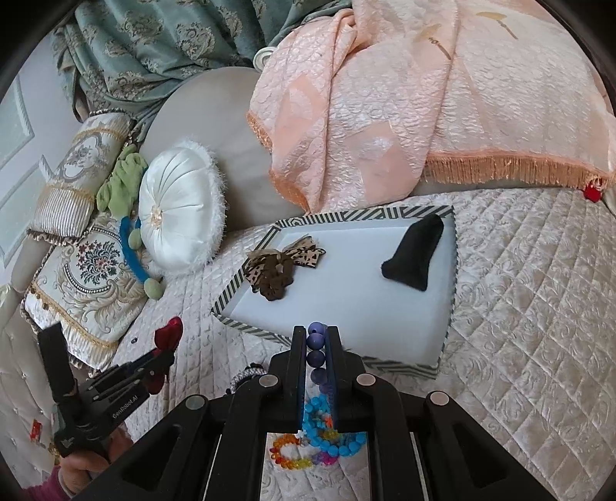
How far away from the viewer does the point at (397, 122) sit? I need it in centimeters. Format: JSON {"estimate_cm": 30.0}
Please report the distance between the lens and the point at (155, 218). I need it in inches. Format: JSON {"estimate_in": 21.8}
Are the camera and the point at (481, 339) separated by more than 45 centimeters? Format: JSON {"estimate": false}
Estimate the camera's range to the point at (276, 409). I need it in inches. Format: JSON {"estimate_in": 2.6}
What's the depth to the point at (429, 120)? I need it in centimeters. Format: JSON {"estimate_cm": 26.9}
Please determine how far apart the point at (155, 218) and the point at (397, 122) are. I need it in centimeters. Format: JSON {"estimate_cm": 63.3}
